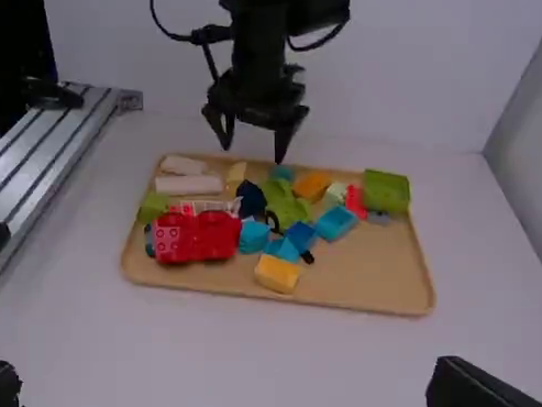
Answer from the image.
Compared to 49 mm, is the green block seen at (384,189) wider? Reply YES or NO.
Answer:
YES.
